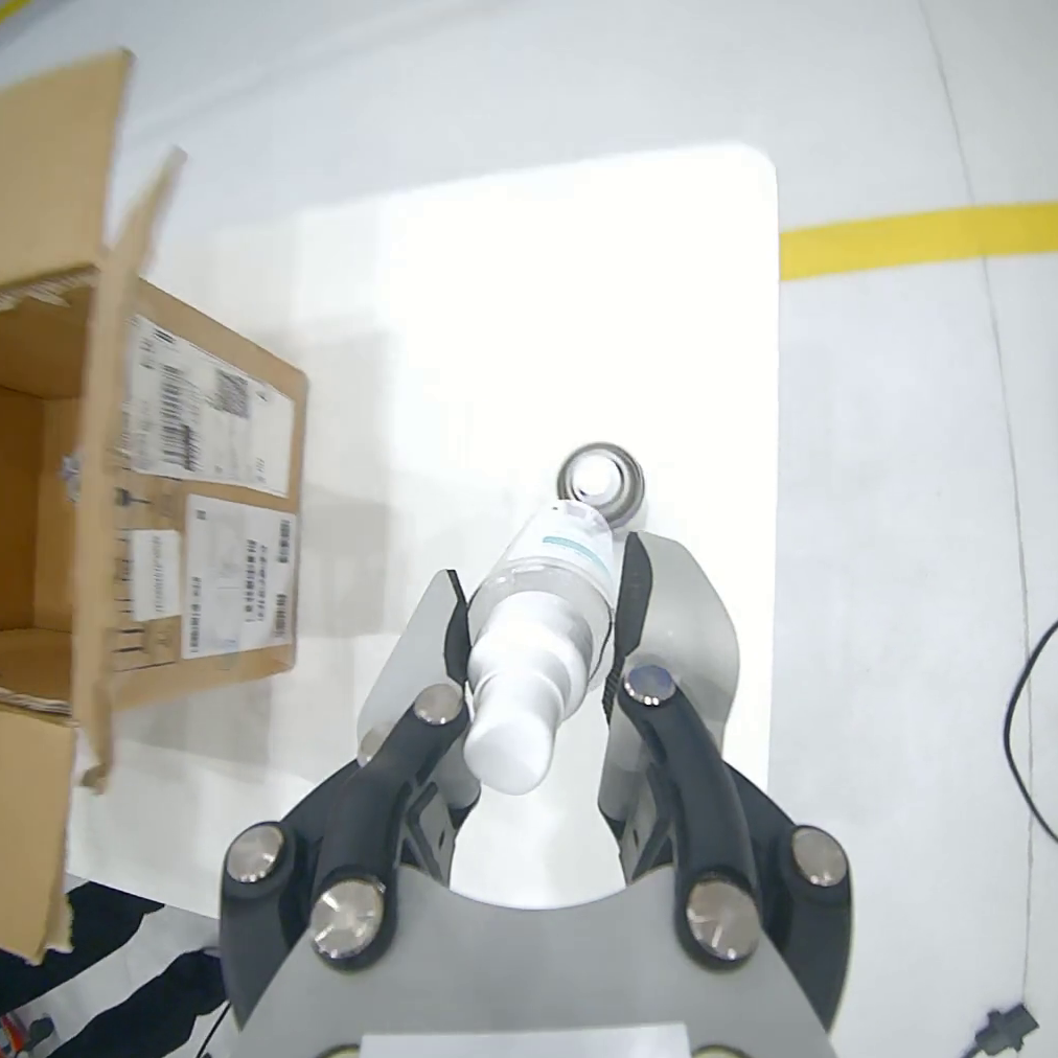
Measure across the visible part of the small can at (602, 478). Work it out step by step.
Real span: about 4.2 cm
Edge pixels: (567, 459), (642, 501)
Span in the image = sqrt((642 - 567)^2 + (501 - 459)^2) = 86 px
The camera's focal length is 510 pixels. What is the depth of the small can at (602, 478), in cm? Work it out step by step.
Distance = focal length * real span / span in the image = 510 * 4.2 / 86 = 24.9 cm
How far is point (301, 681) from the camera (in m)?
0.392
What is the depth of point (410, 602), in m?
0.370
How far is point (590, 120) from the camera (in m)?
0.976
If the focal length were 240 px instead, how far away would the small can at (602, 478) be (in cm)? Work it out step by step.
Distance = focal length * real span / span in the image = 240 * 4.2 / 86 = 11.7 cm
